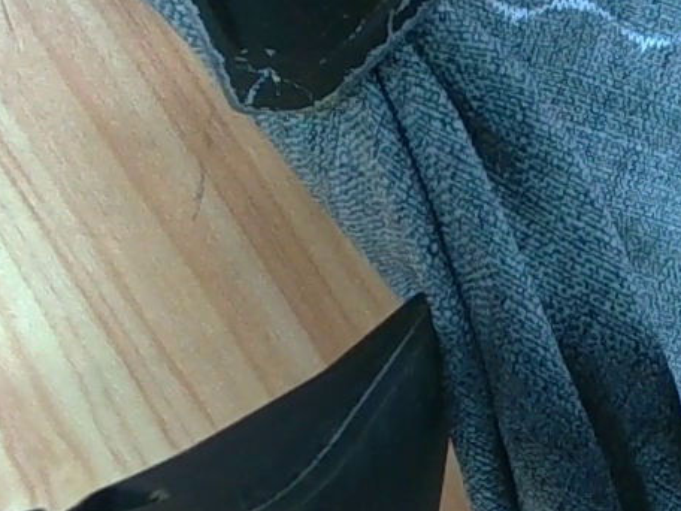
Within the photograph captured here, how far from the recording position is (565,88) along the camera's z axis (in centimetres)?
15.5

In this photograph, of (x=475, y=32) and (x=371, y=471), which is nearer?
(x=371, y=471)

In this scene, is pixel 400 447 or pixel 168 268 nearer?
pixel 400 447

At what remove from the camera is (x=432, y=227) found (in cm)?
13.7

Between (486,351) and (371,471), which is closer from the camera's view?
(371,471)

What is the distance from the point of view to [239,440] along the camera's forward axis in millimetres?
97

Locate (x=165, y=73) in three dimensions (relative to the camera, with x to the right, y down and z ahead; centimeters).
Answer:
(-2.5, -2.7, 15.0)

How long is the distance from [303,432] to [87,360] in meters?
0.069

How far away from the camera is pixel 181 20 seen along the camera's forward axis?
0.475ft

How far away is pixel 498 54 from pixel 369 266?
0.138 feet

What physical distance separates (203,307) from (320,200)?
1.00 inches

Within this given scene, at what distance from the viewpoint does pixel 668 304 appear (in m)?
0.171

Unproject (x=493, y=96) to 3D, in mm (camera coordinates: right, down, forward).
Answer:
(23, -24, 141)

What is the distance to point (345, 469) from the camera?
91mm

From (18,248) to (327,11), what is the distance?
0.218ft

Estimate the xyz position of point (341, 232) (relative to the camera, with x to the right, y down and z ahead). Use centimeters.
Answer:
(0.1, -0.4, 16.1)

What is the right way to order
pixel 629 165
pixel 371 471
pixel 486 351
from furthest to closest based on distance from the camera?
pixel 629 165 > pixel 486 351 > pixel 371 471

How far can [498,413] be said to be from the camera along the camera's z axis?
13.9 cm

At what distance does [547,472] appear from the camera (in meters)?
0.138

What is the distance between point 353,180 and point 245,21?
1.41 inches

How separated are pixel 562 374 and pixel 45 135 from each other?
8.1 centimetres

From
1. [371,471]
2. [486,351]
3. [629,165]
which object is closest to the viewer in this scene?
[371,471]

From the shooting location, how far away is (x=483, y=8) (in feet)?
0.486
